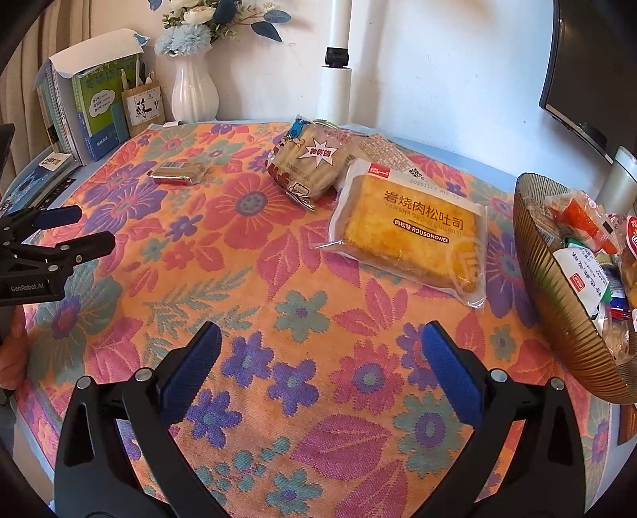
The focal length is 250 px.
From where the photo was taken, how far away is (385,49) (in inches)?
10.77

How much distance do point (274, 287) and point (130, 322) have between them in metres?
0.108

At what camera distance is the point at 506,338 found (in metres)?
0.133

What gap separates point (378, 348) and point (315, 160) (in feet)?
0.496

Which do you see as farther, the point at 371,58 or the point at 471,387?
the point at 371,58

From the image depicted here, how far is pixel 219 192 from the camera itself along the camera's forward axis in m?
0.228

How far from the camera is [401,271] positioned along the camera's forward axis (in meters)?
0.159

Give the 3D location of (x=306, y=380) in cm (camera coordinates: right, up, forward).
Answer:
(-0.7, -6.6, 11.8)

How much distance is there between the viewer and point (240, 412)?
0.339 ft

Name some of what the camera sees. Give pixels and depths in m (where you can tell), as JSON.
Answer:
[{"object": "meat-floss toast pack", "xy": [412, 233], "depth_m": 0.158}, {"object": "ribbed brown bowl", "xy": [557, 303]}]

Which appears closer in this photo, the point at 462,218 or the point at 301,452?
the point at 301,452

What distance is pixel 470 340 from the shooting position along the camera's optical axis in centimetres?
13.4

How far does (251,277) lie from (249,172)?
0.473 ft

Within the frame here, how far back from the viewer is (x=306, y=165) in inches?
7.74

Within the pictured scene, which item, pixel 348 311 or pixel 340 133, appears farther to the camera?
pixel 340 133

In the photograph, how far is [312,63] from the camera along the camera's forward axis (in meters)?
0.319

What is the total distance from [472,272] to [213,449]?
7.55 inches

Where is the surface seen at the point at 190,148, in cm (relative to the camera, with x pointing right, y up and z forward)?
(-19.3, 16.1, 30.5)
